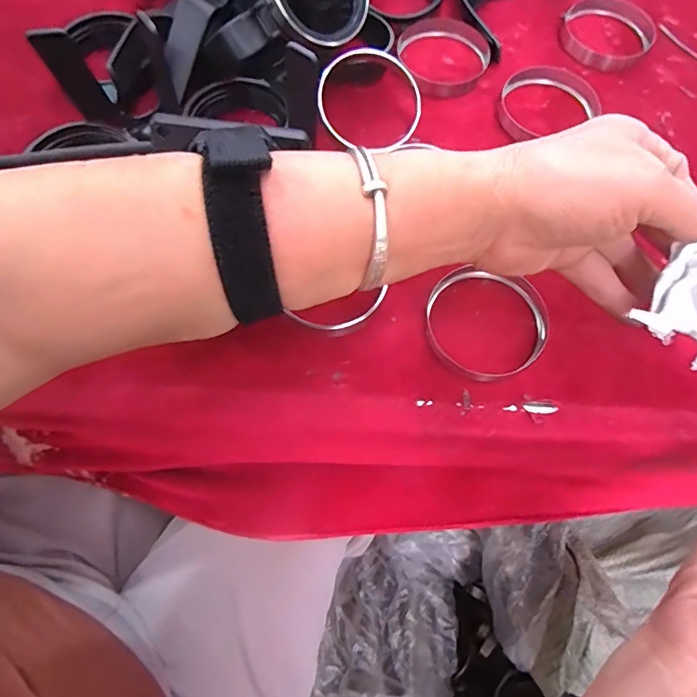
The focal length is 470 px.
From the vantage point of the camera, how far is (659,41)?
37.2 centimetres

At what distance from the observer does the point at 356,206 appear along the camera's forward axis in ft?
0.57

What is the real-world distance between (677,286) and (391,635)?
417 mm

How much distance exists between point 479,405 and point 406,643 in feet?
1.03

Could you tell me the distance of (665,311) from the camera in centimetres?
20.0

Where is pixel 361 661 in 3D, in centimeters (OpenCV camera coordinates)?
(1.3, 30.0, 46.3)

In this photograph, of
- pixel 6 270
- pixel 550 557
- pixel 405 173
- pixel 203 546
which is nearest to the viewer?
pixel 6 270

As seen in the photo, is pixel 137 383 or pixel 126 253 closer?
pixel 126 253

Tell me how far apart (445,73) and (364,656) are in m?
0.53

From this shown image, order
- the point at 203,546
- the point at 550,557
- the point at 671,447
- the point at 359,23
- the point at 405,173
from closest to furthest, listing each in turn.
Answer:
the point at 405,173 → the point at 671,447 → the point at 359,23 → the point at 203,546 → the point at 550,557

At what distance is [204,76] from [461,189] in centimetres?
25.0

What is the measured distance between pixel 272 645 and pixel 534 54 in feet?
1.61

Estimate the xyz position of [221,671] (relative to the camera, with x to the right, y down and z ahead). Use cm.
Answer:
(-8.3, 21.2, 32.3)

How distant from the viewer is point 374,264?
0.18 meters

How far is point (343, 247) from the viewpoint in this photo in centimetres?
18.0

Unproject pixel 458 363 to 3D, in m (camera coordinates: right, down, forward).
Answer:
(0.065, 0.008, 0.274)

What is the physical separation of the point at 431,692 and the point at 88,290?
0.47 meters

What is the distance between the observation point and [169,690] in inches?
12.26

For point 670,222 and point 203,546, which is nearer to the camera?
point 670,222

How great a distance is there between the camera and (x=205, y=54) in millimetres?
324

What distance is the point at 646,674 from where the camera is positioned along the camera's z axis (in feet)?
0.69

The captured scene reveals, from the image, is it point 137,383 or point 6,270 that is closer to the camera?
point 6,270

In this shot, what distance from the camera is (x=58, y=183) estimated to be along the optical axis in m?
0.16
